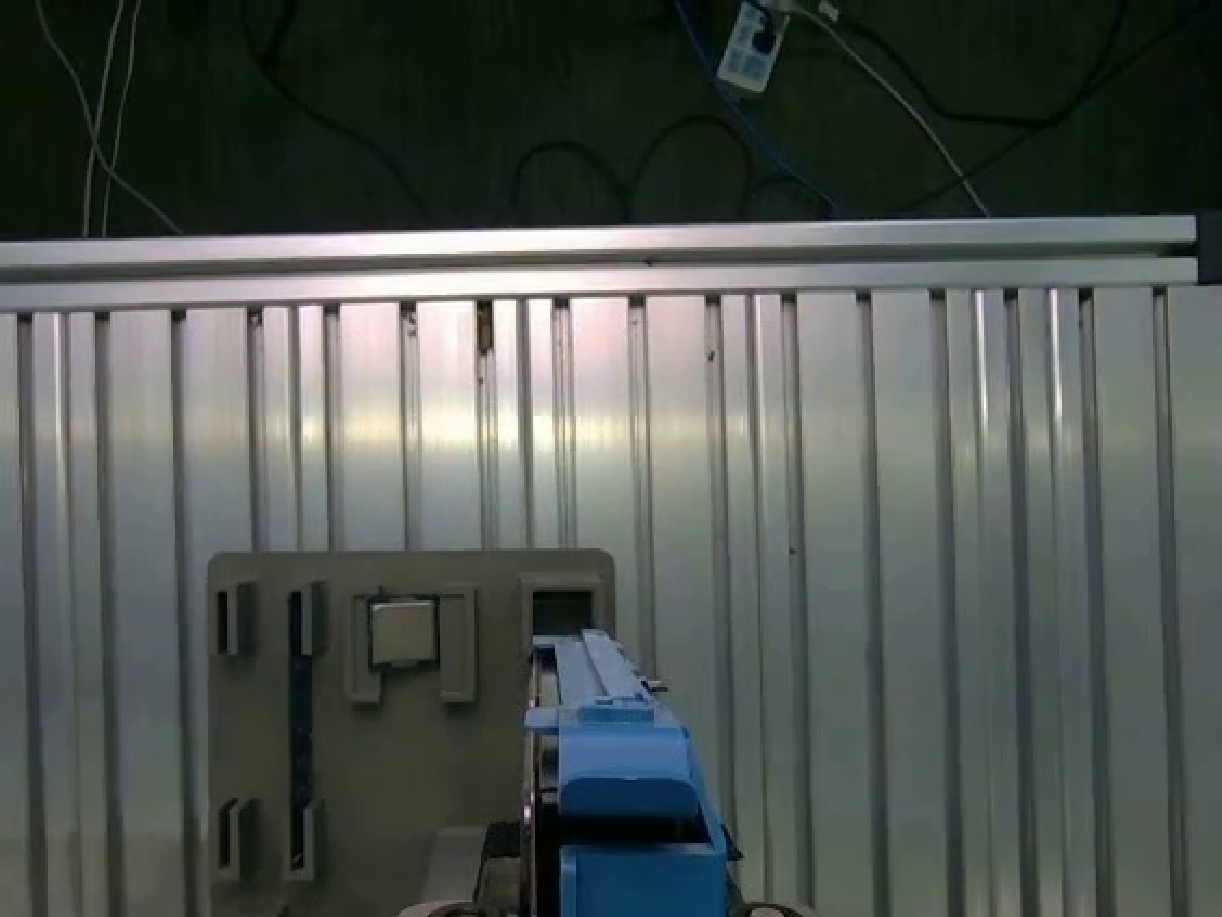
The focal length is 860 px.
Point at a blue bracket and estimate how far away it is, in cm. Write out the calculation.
Position in the image: (644, 905)
Edges: (566, 844), (721, 827)
Size in the image = √((721 - 566)² + (844 - 827)²) = 156 px
Physical size ≈ 2.1 cm
Depth = focal length × physical size / size in the image = 860 × 2.1 / 156 = 11.6 cm
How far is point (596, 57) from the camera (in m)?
1.293
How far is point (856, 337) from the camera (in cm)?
45.8
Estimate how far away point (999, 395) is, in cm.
45.4
